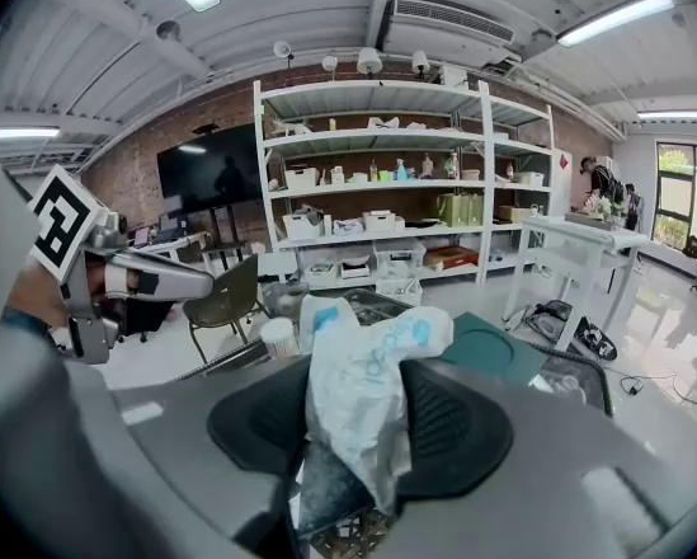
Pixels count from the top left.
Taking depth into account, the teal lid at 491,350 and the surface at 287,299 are 5.2 feet apart.
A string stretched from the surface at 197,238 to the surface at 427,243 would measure 8.9 feet.
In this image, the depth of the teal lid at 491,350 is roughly 0.7 feet.
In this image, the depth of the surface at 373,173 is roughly 4.5 feet.
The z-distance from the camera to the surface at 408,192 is 6.4 feet.
